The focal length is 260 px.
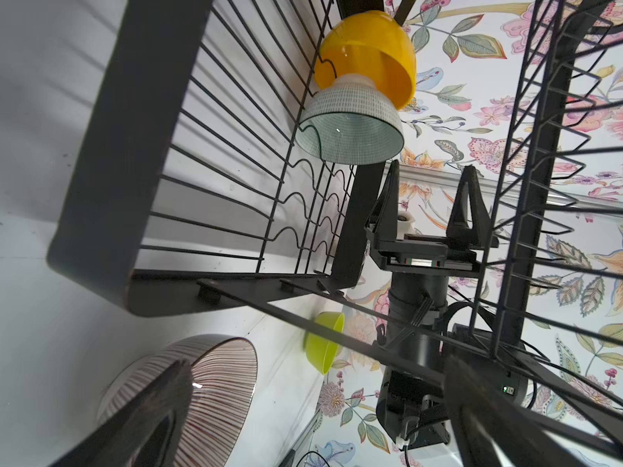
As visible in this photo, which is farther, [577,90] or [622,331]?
[622,331]

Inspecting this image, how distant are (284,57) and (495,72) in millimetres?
420

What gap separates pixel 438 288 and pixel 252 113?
0.224 m

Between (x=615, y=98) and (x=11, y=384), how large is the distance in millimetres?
741

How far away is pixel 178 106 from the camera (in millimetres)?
90

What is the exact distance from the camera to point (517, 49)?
38.6 cm

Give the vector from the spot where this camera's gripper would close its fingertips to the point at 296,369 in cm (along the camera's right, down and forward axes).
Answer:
(-3.0, 19.2, 40.9)

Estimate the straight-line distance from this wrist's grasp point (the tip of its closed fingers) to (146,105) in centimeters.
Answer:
11.1

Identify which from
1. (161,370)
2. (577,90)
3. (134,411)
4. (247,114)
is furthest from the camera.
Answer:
(577,90)

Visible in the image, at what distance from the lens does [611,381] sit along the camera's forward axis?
24.32 inches

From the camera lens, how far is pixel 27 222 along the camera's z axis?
114 mm

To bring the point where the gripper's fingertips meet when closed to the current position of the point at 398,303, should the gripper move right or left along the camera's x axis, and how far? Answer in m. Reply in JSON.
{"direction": "right", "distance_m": 0.088}

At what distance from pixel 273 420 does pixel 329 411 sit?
0.433m

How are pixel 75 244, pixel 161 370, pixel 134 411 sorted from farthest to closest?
pixel 161 370 → pixel 75 244 → pixel 134 411

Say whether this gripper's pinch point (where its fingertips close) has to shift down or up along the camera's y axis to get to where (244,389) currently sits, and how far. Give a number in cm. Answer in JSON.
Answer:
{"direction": "down", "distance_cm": 6.9}

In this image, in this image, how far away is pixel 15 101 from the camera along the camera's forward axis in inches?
4.02

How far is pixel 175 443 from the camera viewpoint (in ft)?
0.289

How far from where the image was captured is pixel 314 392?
2.252ft

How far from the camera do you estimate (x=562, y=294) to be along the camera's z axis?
2.221 feet

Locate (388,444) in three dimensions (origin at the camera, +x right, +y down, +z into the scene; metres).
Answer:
(0.218, 0.556, 0.749)

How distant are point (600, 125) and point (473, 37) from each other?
30.4cm

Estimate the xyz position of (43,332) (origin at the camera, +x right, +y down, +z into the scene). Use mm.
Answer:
(-128, 44, 130)

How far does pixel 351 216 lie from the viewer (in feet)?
1.527

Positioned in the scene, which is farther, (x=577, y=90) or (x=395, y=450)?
(x=395, y=450)

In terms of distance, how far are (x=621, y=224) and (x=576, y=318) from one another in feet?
0.849

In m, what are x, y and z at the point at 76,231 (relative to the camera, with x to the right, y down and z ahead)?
(-0.090, -0.001, 0.104)

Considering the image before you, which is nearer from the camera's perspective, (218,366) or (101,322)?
(101,322)
